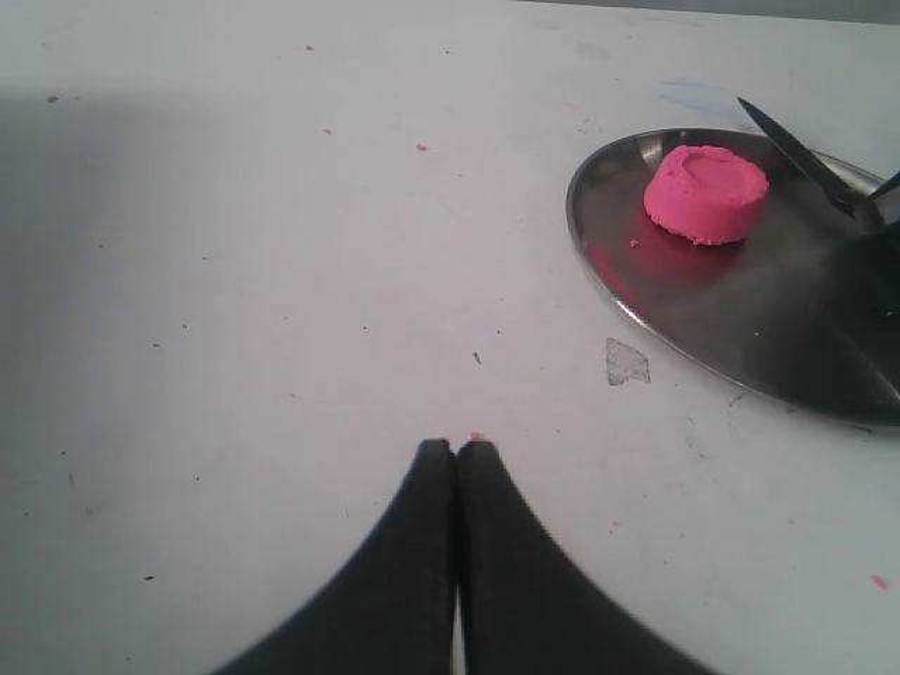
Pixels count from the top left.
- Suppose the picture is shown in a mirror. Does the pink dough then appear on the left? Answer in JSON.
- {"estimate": "yes"}
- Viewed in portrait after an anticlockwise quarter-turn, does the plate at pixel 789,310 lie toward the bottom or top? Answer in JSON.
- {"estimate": "top"}
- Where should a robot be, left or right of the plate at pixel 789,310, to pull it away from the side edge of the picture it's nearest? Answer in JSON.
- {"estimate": "left"}
